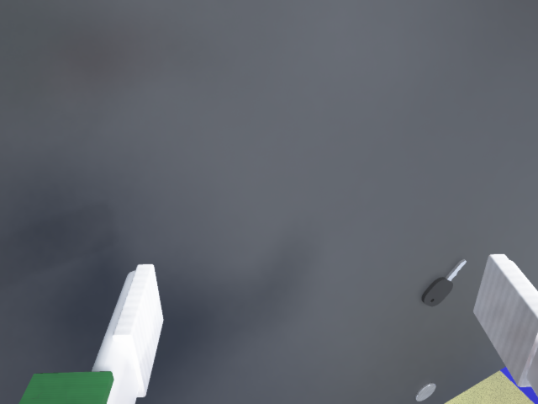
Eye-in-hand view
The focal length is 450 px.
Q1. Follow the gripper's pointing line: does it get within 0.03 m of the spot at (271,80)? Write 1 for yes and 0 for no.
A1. 0

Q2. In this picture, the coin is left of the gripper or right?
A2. right

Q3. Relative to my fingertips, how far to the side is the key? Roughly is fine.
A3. 0.13 m right

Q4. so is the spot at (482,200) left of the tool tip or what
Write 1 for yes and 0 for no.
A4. 0

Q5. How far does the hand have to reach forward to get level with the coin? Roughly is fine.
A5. roughly 0.20 m

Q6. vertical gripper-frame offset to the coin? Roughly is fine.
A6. 0.31 m down

